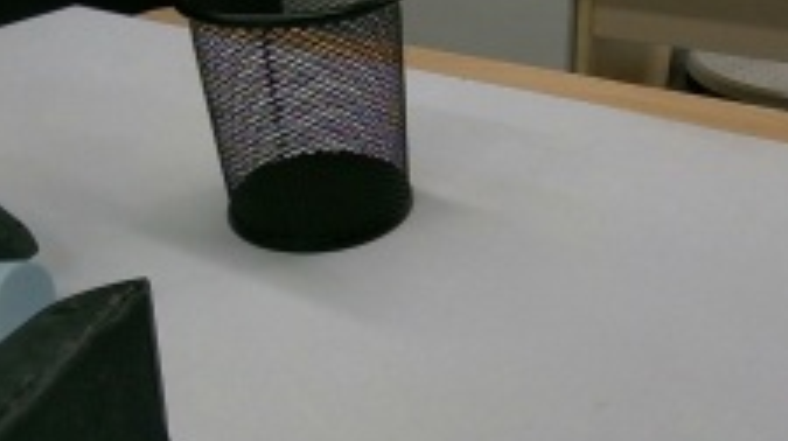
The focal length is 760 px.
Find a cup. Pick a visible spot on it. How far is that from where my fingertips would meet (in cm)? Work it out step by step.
Where the fingertips would meet: at (492, 319), depth ≈ 11.2 cm
Cup: at (292, 19), depth ≈ 26.2 cm
Ahead = object depth - fingertip depth = 26.2 - 11.2 = 15.0 cm
Right of the fingertips ≈ -5.7 cm
Down from the fingertips ≈ -9.3 cm
Distance = √(ahead² + right² + down²) = √(15.0² + (-5.7)² + (-9.3)²) = 18.5 cm
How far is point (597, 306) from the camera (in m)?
0.278
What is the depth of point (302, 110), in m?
0.284
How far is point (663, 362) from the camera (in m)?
0.251
